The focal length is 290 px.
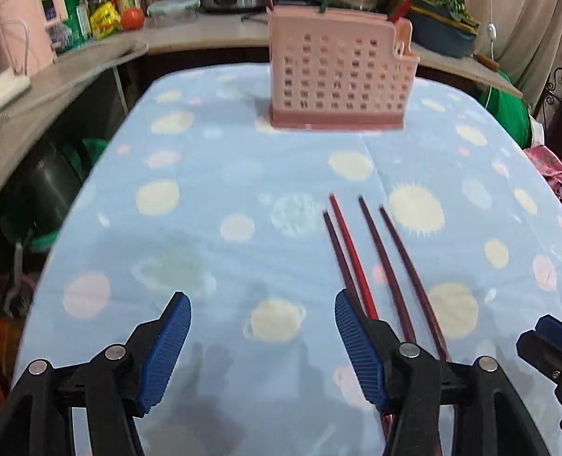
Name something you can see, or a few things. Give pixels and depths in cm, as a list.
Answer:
- table [177,243]: 23.2 cm
- pink basket [337,72]: 29.0 cm

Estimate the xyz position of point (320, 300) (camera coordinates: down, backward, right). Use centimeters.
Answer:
(5.4, -20.7, 3.0)

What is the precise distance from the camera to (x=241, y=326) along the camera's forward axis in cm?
19.2

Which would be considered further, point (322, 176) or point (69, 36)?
point (69, 36)

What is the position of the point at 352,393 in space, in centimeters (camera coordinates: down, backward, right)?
(11.0, -16.5, 4.9)

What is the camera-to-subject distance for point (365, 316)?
9.7 cm

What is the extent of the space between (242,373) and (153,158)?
253mm

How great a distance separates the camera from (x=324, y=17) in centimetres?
23.4

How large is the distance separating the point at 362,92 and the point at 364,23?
9.0cm

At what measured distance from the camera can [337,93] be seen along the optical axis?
31.1cm

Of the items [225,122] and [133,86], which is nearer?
[225,122]

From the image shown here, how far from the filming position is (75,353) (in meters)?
0.162

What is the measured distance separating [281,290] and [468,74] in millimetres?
741

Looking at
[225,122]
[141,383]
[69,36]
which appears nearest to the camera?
[141,383]

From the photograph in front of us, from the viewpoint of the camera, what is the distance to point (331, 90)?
0.305m

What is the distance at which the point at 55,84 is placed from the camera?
0.325 m

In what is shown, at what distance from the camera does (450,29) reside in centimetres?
52.4

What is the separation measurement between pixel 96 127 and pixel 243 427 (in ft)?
2.391
